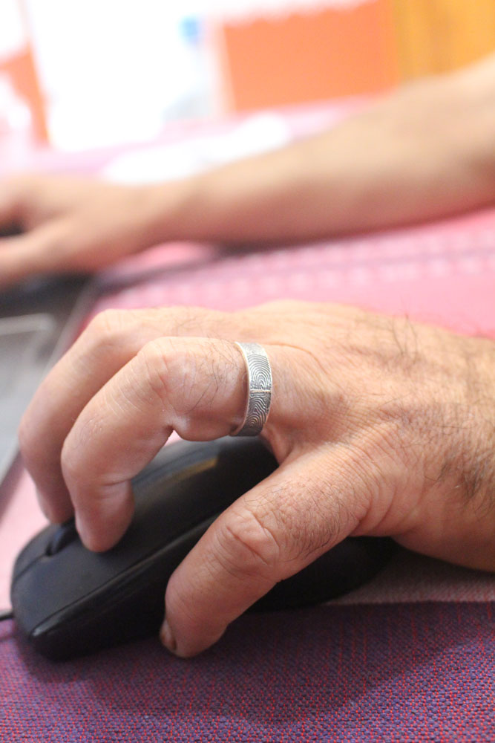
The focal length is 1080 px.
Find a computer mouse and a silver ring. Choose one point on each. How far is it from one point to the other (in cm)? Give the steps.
Computer mouse: at (153, 550), depth ≈ 26.8 cm
Silver ring: at (255, 389), depth ≈ 25.5 cm
Gap in the image plane ≈ 4.7 cm
Depth gap = 26.8 − 25.5 = 1.3 cm
Straight-line distance = √(gap in the image plane² + depth gap²) = √(4.7² + 1.3²) = 4.9 cm
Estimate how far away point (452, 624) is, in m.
0.26
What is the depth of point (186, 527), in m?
0.27
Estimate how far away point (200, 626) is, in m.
0.26
